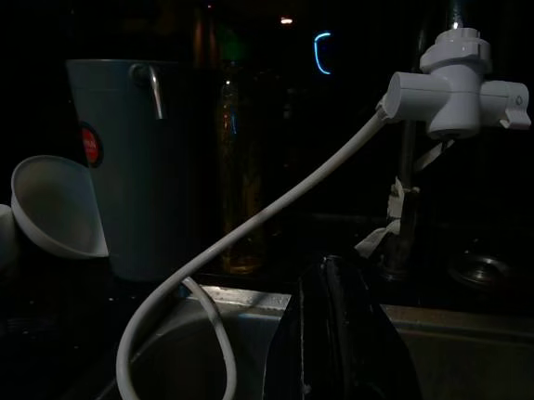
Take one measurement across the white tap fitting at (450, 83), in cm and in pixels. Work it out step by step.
Actual size ≈ 6.2 cm
Edge pixels: (443, 33), (458, 138)
Size in pixels = √((458 - 443)² + (138 - 33)²) = 106 px
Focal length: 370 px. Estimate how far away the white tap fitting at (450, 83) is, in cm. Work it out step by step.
Distance = focal length · actual size / size in pixels = 370 · 6.2 / 106 = 21.6 cm
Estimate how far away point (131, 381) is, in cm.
29.3
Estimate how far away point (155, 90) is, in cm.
26.8
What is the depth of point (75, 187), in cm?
49.5
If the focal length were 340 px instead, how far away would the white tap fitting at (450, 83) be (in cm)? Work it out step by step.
Distance = focal length · actual size / size in pixels = 340 · 6.2 / 106 = 19.9 cm
